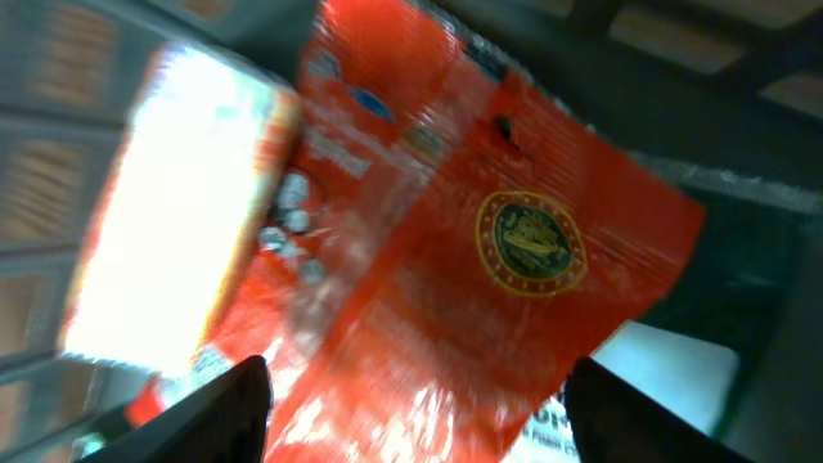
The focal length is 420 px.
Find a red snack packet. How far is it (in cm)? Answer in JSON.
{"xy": [542, 242], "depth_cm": 10.1}
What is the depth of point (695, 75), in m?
0.098
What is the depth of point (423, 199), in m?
0.101
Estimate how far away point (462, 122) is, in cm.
10.1
